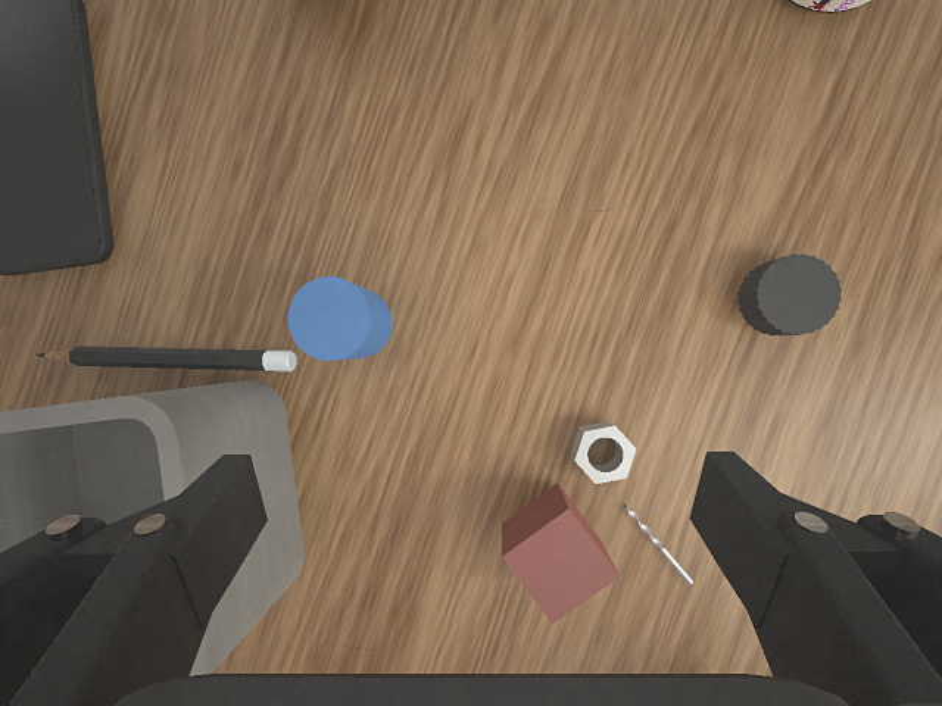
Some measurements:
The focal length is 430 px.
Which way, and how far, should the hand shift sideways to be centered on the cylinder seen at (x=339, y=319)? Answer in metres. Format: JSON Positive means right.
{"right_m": -0.060}

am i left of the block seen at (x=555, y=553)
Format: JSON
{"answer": true}

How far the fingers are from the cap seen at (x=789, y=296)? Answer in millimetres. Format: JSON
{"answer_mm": 184}

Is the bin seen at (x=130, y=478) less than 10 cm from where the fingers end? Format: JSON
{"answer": false}

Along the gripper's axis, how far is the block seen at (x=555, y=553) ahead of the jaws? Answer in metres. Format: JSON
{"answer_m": 0.057}

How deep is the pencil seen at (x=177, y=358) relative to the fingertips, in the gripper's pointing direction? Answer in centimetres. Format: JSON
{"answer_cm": 12.4}

